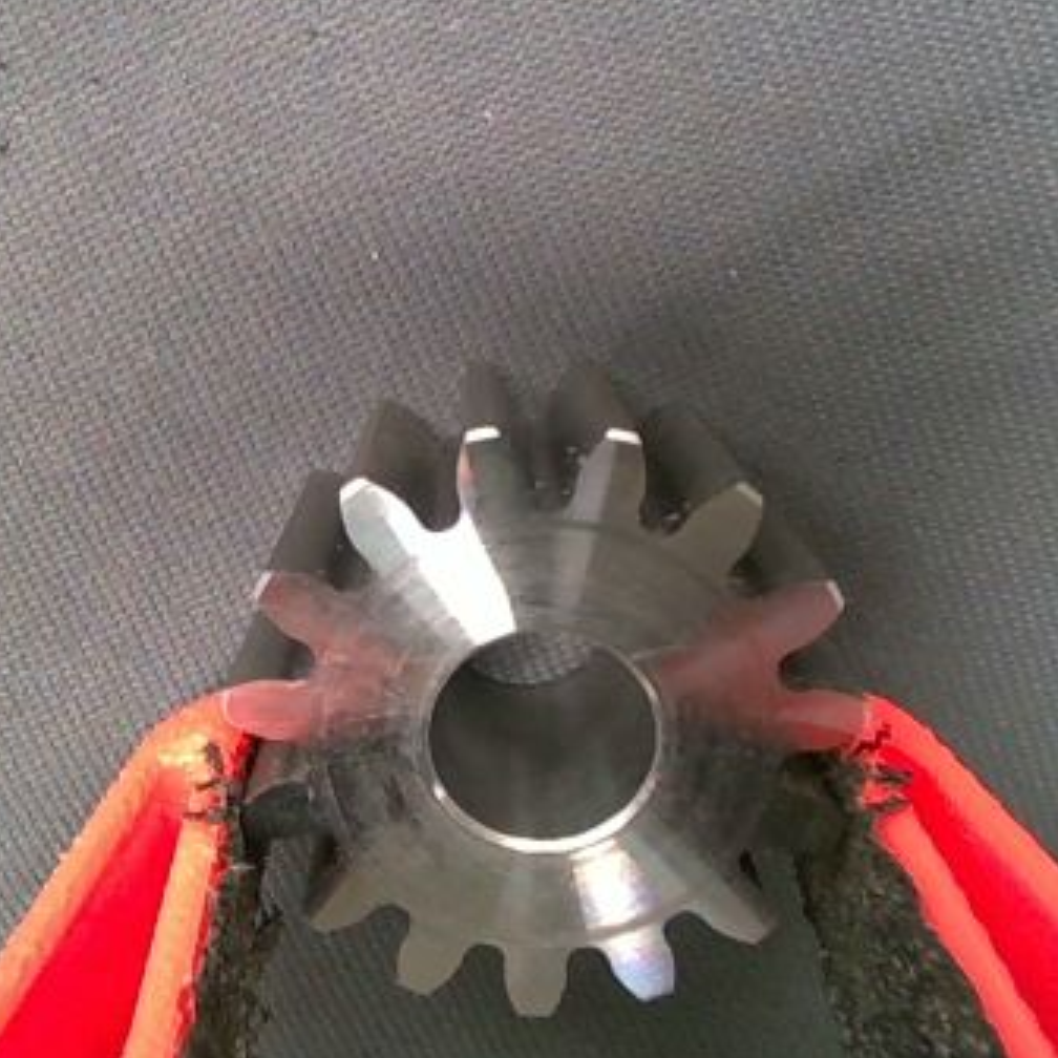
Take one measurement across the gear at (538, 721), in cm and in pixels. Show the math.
Real span ≈ 3.7 cm
Edges: (322, 821), (829, 589)
Span in the image = sqrt((829 - 322)^2 + (821 - 589)^2) = 558 px
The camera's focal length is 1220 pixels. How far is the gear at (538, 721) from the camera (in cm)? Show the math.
Depth = focal length * real span / span in the image = 1220 * 3.7 / 558 = 8.1 cm
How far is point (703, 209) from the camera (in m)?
0.095
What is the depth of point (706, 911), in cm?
8.1
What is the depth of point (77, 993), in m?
0.071
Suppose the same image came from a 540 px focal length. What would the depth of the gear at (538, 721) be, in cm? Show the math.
Depth = focal length * real span / span in the image = 540 * 3.7 / 558 = 3.6 cm
